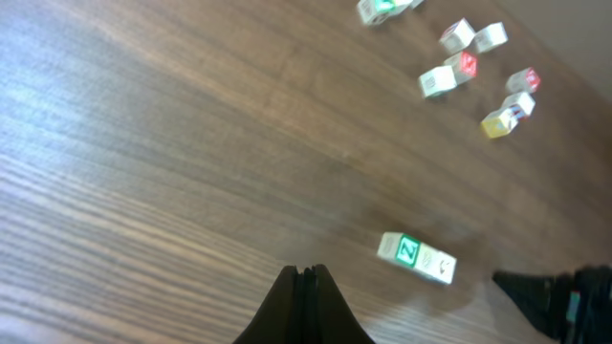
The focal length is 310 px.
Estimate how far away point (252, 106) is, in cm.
31.6
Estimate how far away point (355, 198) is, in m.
0.351
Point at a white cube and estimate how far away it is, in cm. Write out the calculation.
Position in the image: (457, 36)
Edges: (450, 27), (465, 47)
Size in pixels = sqrt((465 - 450)^2 + (47 - 27)^2) = 25 px
Physical size ≈ 3.6 cm
Distance from the camera = focal length * physical size / size in pixels = 310 * 3.6 / 25 = 44.6 cm
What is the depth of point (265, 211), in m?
0.307
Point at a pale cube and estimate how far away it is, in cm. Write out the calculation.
Position in the image: (436, 81)
Edges: (433, 69), (441, 93)
Size in pixels = sqrt((441 - 433)^2 + (93 - 69)^2) = 25 px
Physical size ≈ 3.2 cm
Distance from the camera = focal length * physical size / size in pixels = 310 * 3.2 / 25 = 39.7 cm
